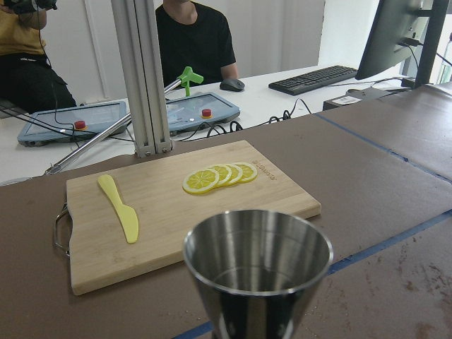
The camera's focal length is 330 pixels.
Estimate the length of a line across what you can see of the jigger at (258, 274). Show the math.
True span ≈ 5.0 cm
Opposite edges: (192, 274), (325, 274)
Span in the image = 325 − 192 = 133 px
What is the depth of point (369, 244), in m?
0.419
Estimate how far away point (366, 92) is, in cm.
104.4
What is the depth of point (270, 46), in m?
2.513
